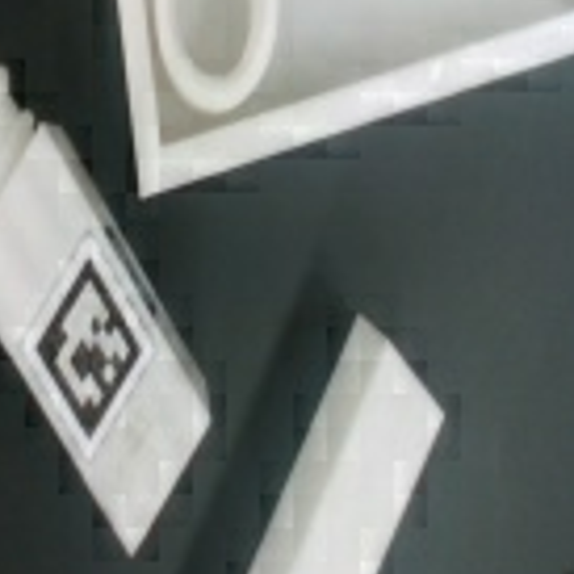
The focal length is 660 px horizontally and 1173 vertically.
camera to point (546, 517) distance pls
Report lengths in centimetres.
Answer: 23
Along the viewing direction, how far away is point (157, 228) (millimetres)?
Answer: 199
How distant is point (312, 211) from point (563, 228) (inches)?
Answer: 3
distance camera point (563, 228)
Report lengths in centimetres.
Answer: 22
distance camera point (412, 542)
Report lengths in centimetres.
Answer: 22
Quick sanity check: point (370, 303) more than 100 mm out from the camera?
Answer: yes
